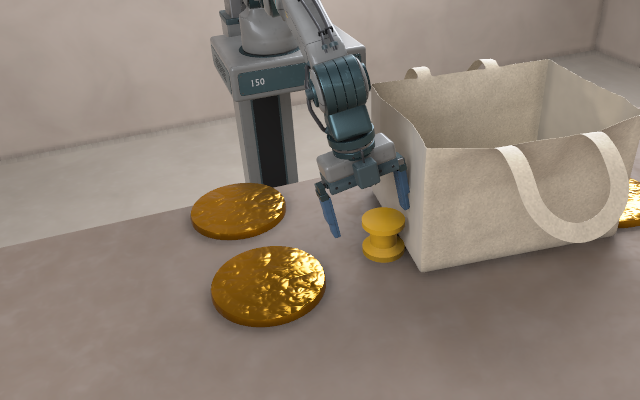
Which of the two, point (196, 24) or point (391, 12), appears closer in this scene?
point (196, 24)

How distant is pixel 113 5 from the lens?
9.604 feet

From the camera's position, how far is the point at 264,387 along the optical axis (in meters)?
0.737

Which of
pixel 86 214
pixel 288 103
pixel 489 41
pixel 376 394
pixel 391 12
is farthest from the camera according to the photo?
pixel 489 41

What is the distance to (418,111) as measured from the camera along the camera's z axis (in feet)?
3.440

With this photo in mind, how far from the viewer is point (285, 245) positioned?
0.993 meters

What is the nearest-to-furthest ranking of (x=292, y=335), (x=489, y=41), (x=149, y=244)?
(x=292, y=335) → (x=149, y=244) → (x=489, y=41)

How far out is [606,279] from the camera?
870mm

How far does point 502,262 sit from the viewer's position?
3.015 feet

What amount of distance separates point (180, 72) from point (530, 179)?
9.023ft

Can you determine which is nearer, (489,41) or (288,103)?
(288,103)

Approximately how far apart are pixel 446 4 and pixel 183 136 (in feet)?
5.812

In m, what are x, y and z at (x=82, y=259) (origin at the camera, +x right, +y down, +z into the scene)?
(-0.409, 0.103, 0.994)

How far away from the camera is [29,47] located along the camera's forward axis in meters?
2.898

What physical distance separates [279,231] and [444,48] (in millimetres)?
2951

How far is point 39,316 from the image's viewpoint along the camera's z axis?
87.7 centimetres

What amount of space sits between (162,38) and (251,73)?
191.4cm

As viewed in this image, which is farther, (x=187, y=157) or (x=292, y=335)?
(x=187, y=157)

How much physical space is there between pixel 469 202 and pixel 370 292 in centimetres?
20.1

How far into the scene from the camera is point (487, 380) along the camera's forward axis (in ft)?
2.378

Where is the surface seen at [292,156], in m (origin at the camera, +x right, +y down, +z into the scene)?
(-0.088, -0.139, 1.838)

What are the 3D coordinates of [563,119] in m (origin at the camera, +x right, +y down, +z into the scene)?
(0.445, -0.147, 1.054)

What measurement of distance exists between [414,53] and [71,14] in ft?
6.471
